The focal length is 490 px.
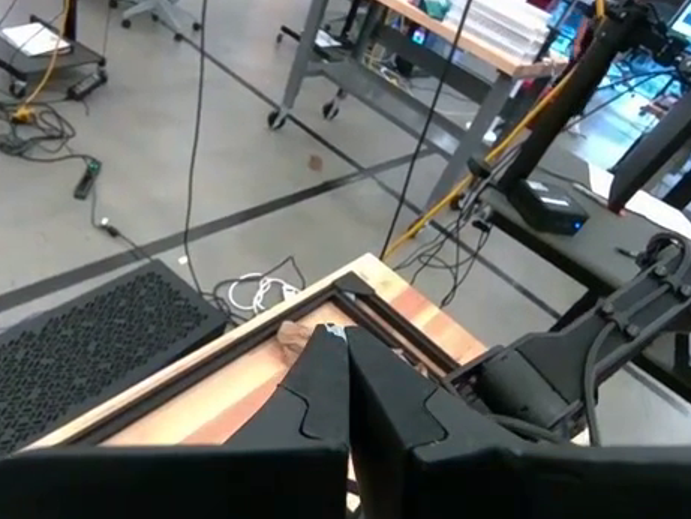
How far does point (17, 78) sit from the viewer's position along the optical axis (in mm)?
2451

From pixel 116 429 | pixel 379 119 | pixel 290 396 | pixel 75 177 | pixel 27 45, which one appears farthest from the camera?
pixel 379 119

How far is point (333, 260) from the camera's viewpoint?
2463 mm

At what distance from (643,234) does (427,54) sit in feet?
7.899

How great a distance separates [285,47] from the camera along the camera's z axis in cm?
460.6

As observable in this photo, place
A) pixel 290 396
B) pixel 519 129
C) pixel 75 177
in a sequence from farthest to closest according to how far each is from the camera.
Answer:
pixel 75 177 → pixel 519 129 → pixel 290 396

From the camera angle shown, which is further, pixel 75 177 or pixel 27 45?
pixel 27 45

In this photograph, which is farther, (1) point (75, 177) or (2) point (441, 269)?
(2) point (441, 269)

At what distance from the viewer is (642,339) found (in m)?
0.400

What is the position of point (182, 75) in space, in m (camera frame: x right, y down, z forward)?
(-1.177, -1.320, 3.406)

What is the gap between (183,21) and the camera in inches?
158.50

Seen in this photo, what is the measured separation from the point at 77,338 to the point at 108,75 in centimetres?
267.1

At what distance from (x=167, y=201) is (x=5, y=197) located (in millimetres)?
683

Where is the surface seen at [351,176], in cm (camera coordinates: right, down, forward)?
(3.2, -54.3, 320.7)

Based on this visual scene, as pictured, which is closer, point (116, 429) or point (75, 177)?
point (116, 429)

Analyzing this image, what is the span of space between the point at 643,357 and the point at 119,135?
2.560m

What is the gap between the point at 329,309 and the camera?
33.69 inches

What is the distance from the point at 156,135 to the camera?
271.3 cm

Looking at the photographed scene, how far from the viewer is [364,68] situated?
352.3 cm

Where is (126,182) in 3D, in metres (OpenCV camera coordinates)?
(-1.073, -0.379, 2.295)

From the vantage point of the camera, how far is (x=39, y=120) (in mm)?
2383

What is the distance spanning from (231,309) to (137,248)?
504mm

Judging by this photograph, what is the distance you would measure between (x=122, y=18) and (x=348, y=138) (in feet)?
6.803
